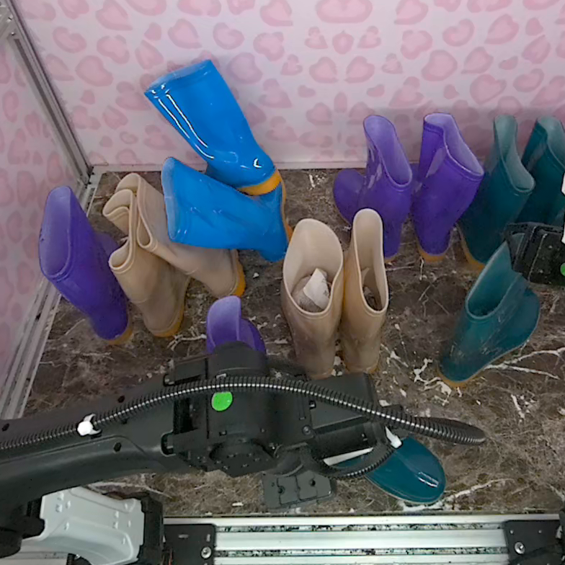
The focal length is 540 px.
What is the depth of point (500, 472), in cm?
82.0
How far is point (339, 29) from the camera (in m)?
1.02
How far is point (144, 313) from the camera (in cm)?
90.4
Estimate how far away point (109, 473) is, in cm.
38.7
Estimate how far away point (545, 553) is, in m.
0.74
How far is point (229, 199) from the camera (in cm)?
101.6
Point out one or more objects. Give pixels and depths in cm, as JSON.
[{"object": "beige rain boot upright", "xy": [365, 303], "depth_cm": 70.3}, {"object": "beige rain boot lying", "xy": [314, 257], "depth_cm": 83.4}]
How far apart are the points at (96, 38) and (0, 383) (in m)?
0.66
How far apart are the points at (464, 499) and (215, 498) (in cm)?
37.0
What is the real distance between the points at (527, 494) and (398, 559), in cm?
21.8
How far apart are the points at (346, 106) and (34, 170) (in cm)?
65.4
